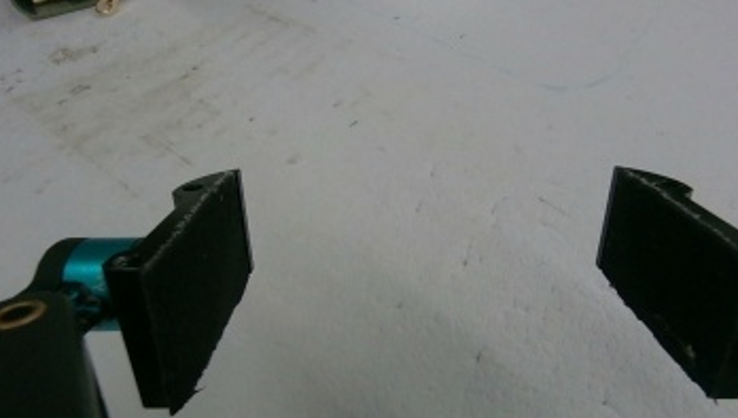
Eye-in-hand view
Out of pixel 690,158 and pixel 251,387, which one is the farther away? Format: JSON Answer: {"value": "pixel 690,158"}
What's the distance to pixel 711,83 from the camera position (inches)? No need to be exact. Format: JSON Answer: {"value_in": 8}
Determine whether pixel 244,113 is positioned at a distance of less than 4.6 inches from the camera. Format: JSON Answer: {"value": false}
At what distance from the camera does pixel 155,7 appear (inches)? No need to be exact. Format: JSON Answer: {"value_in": 10}
Depth check: is pixel 90,13 in front of pixel 533,412 from the camera's point of view? Format: JSON Answer: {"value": false}
